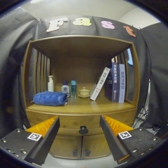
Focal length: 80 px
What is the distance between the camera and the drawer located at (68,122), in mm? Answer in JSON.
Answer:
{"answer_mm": 274}
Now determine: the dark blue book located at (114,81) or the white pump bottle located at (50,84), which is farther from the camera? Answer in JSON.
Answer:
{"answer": "white pump bottle"}
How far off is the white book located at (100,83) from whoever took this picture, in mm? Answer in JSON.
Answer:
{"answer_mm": 481}
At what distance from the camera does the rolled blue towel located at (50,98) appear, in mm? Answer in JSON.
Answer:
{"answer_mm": 344}
